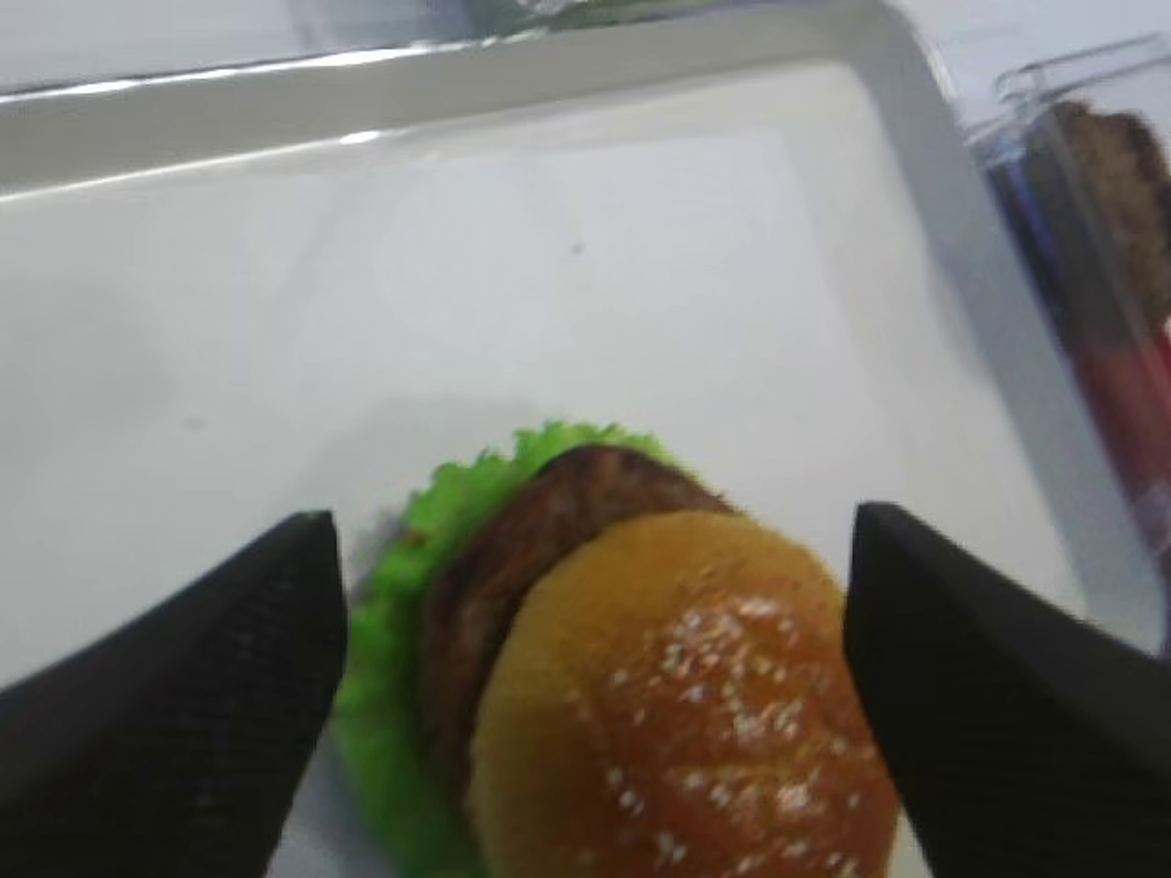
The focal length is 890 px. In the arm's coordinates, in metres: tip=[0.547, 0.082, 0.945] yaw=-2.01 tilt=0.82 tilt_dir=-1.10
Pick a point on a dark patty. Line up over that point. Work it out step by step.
Dark patty: pixel (531, 531)
Going straight down, the gripper lands at: (394, 609)
Gap right in the picture ≈ 0.021 m
Gap up in the picture ≈ 0.015 m
Picture right, in the arm's axes = (cos(yaw), sin(yaw)) = (cos(-2.01), sin(-2.01)) = (-0.425, -0.905)
Picture up, in the arm's axes = (-sin(yaw), cos(yaw)) = (0.905, -0.425)
Move = gap right * picture right + gap up * picture up = 0.021 * (-0.425, -0.905) + 0.015 * (0.905, -0.425) = (0.005, -0.025) m
New position = tip + move = (0.547, 0.082) + (0.005, -0.025) = (0.552, 0.057) m
Distance to move = sqrt(0.005^2 + (-0.025)^2) = 0.025 m
Lined up before the move (within 0.02 m)? 0.025 >= 0.02, so no
